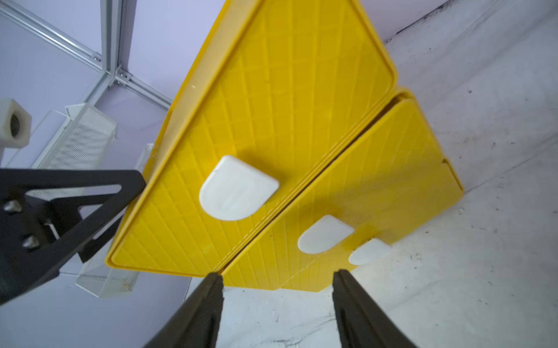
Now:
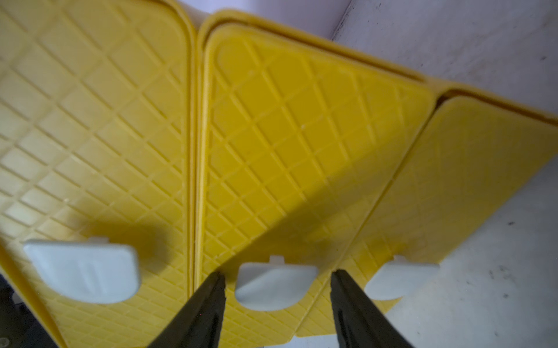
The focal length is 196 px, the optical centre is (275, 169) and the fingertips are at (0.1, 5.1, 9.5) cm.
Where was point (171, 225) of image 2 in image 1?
[293, 178]
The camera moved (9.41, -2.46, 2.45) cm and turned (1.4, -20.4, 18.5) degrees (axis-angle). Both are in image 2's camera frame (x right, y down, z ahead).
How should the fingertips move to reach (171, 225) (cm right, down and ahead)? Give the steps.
Match in image 1: (293, 178)
Lens distortion: small
Without the rotation = (293, 178) rotated by (-1.4, 20.4, -18.5) degrees = (371, 165)
Parallax in x = 371 - 171 = 200 px
Pixels from centre = 371 - 275 = 96 px
Depth = (focal length * move right - pixels from centre * move ahead) / parallax = (196 * 9.41 - 96 * 2.45) / 200 = (1844.36 - 235.2) / 200 = 1609.16 / 200 = 8.0 cm
Right of the camera: about -4.3 cm
Down from the camera: about 2.1 cm
Offset = (right, down, depth) - fingertips = (-4.3, 2.1, 8.0) - (0.1, 5.1, 9.5) = (-4.4, -3.0, -1.5) cm
Between the fingers? no
